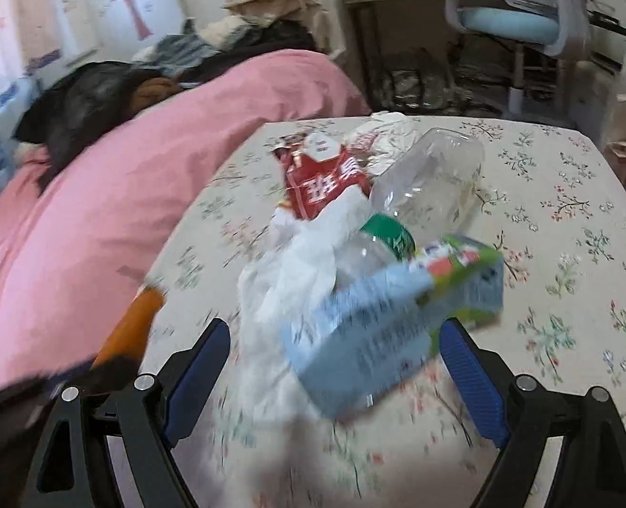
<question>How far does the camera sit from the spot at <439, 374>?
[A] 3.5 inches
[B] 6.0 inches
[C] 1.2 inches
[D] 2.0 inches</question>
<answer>B</answer>
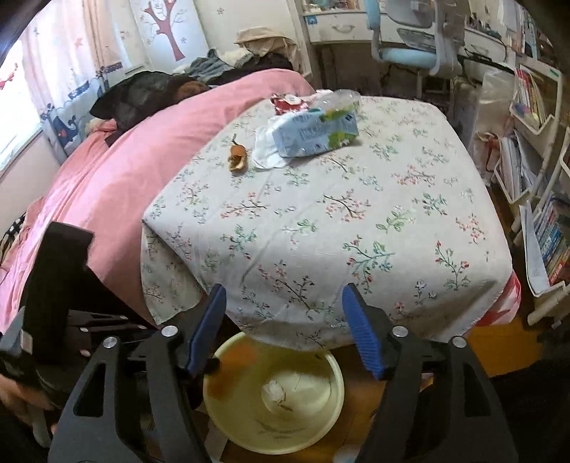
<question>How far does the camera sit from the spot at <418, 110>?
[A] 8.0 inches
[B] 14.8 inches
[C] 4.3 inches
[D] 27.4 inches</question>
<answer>B</answer>
